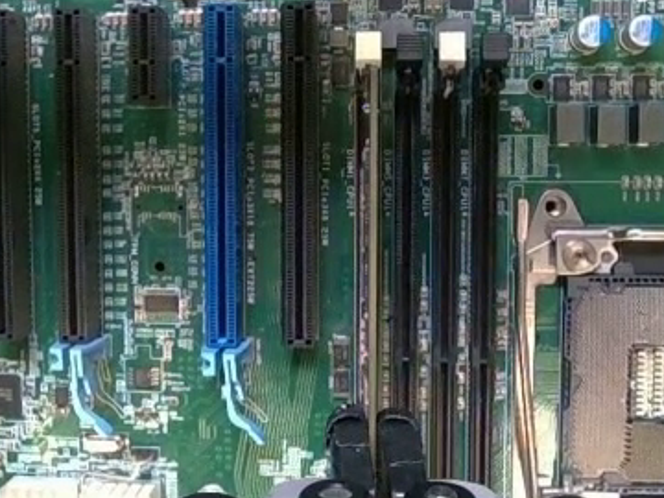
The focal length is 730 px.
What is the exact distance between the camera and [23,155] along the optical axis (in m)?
0.197

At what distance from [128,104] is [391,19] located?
0.075 m

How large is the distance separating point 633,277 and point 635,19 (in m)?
0.066

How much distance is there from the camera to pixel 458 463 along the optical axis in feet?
0.657

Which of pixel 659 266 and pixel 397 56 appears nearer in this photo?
pixel 397 56

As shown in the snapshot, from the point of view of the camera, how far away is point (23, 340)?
0.676 ft

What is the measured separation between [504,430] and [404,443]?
71mm

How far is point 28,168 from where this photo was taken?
19.9 cm

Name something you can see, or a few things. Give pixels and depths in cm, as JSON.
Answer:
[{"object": "long thin green ram stick", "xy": [367, 233], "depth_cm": 19.5}]

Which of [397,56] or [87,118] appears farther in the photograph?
[87,118]

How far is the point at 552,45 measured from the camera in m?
0.191

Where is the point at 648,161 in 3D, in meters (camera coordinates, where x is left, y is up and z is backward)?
(-0.083, 0.023, -0.193)

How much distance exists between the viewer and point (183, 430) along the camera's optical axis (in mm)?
206

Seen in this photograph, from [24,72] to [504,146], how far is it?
133mm

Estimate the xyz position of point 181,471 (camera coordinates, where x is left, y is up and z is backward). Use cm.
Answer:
(4.3, -6.3, -20.7)

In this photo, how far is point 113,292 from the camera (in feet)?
0.667

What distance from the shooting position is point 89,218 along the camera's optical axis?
19.8 centimetres
